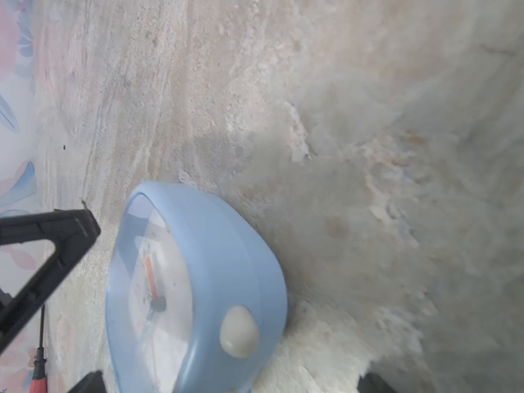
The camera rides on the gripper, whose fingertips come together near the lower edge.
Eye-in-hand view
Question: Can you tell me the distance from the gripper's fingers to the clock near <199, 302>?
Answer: The clock near <199, 302> is located 0.033 metres from the end effector's fingertips.

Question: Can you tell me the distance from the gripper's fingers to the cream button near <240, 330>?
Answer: The cream button near <240, 330> is located 0.023 metres from the end effector's fingertips.

